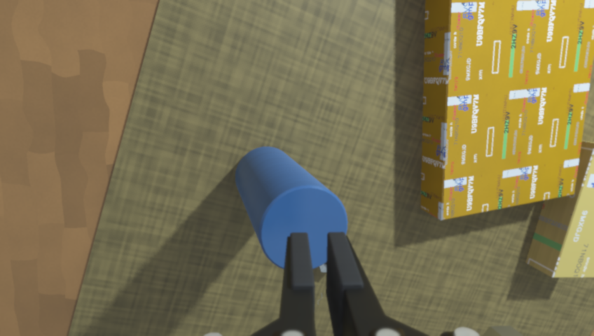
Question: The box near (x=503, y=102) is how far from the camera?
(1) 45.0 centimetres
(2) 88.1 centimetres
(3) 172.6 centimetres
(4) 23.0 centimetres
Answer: (4)

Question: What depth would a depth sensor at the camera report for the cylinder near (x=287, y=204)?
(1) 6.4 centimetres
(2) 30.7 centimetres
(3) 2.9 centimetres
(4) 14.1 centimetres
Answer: (4)

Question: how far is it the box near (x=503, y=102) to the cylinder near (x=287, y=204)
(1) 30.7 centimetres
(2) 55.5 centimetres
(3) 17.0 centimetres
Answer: (3)

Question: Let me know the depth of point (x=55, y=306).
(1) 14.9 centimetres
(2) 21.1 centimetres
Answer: (2)

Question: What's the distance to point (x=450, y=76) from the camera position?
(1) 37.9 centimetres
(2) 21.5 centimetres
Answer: (2)

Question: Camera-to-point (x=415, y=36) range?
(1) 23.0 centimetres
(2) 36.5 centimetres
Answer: (1)

